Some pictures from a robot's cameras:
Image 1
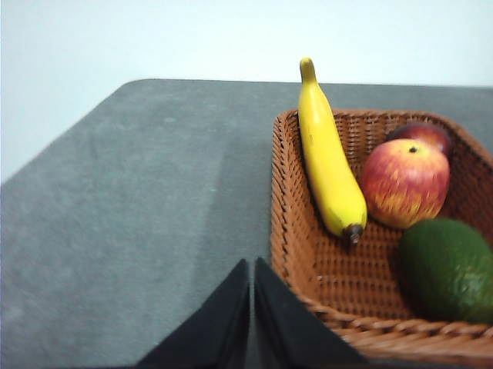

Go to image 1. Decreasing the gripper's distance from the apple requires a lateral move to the right.
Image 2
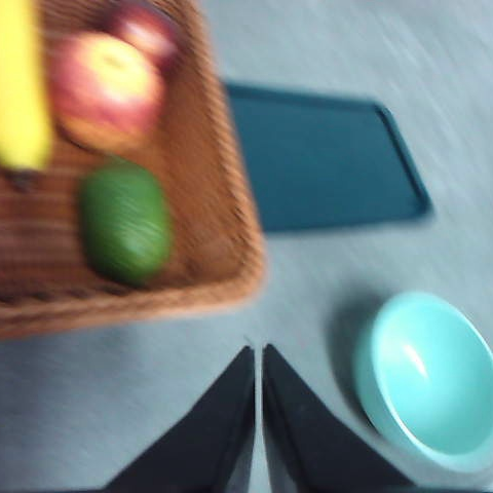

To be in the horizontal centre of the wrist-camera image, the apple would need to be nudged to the right.
